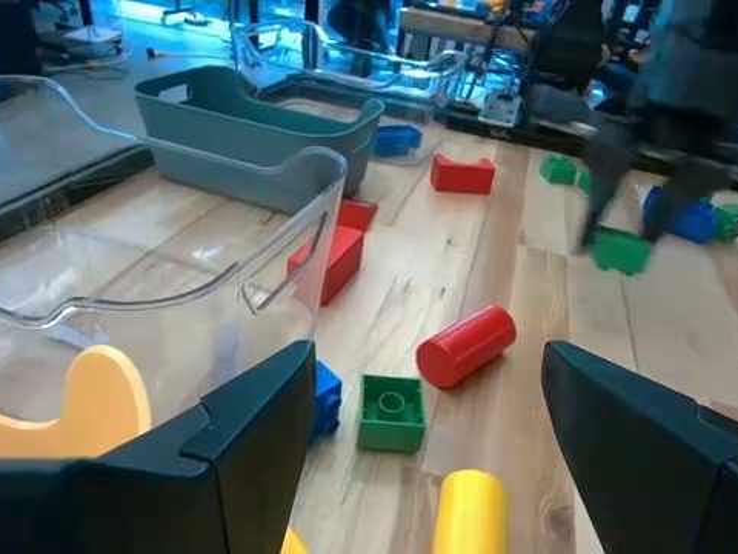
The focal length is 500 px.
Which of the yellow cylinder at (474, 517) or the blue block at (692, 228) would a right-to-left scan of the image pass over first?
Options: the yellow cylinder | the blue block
the blue block
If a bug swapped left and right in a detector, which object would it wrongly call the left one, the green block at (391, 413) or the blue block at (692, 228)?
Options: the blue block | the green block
the blue block
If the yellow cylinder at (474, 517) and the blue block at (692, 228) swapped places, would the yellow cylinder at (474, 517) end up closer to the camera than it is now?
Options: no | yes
no
